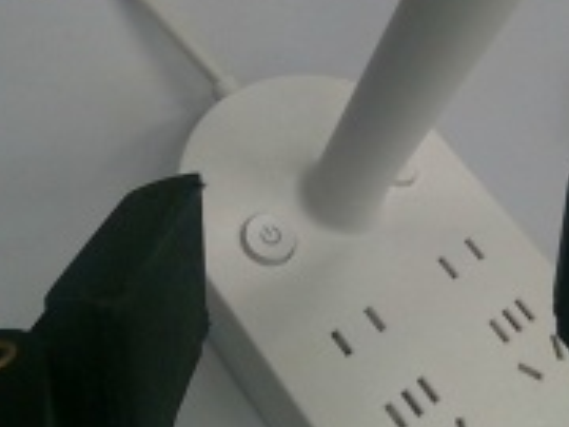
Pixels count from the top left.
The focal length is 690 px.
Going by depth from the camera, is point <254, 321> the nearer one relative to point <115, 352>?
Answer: No.
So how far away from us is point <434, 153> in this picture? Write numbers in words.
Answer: Two hundred thirty-one millimetres.
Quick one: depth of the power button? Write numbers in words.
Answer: One hundred ninety-eight millimetres.
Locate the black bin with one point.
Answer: Not in frame.
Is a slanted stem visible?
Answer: Yes.
